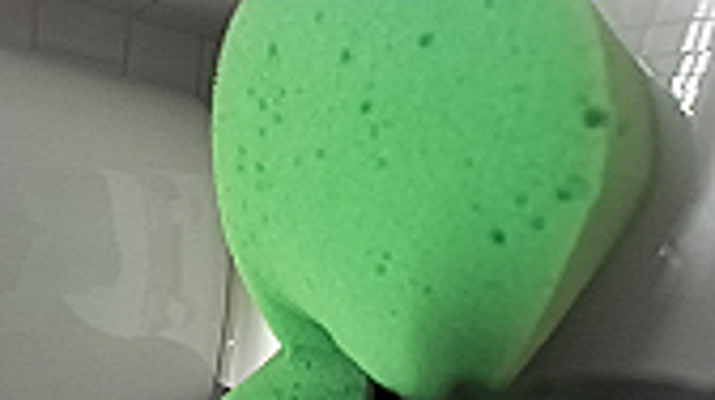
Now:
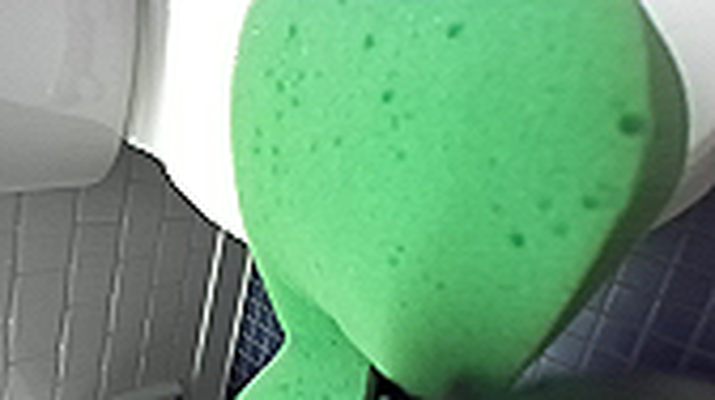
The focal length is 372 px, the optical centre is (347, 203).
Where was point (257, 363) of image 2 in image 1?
out of view
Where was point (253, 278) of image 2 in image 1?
out of view
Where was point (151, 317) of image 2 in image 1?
out of view
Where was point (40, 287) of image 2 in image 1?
out of view
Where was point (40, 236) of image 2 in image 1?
out of view
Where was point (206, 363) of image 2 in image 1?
out of view
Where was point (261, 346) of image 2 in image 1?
out of view
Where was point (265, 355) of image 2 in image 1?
out of view
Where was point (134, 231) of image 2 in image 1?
out of view
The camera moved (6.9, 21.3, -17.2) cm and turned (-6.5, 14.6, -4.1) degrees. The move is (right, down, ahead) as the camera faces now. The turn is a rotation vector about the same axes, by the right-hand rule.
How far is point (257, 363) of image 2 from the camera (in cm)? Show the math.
Match in image 1: out of view, so can't triangulate
Estimated depth ≈ 97.7 cm
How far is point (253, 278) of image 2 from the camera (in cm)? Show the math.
Match in image 1: out of view, so can't triangulate
Estimated depth ≈ 98.0 cm
